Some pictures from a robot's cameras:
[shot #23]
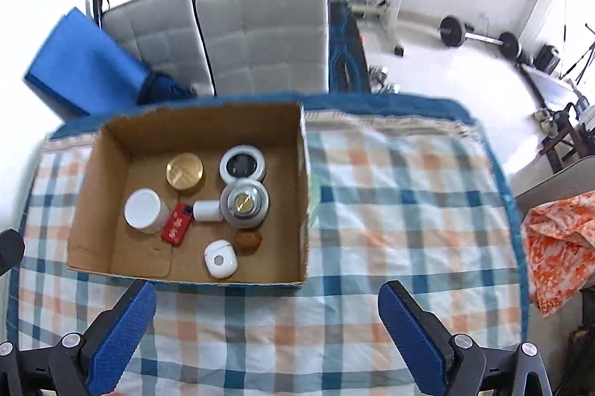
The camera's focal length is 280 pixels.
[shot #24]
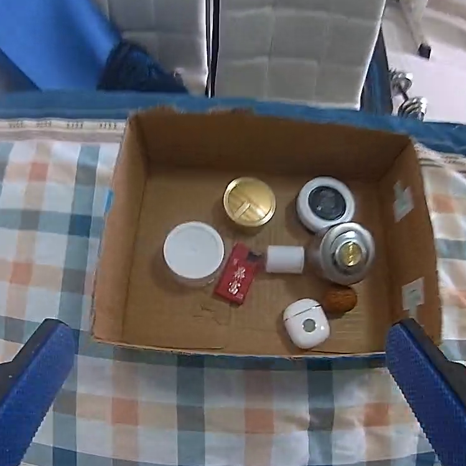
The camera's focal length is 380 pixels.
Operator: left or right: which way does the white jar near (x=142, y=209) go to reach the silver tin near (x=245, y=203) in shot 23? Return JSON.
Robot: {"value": "right"}
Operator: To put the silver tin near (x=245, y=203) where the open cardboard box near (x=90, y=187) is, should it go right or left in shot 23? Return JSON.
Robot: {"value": "left"}
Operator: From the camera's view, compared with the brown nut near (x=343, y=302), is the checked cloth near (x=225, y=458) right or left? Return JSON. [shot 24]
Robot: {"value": "left"}
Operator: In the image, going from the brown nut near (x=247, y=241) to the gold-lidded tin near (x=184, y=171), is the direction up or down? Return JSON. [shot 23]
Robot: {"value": "up"}
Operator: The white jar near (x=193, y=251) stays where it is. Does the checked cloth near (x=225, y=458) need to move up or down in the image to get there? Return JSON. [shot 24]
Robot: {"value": "up"}
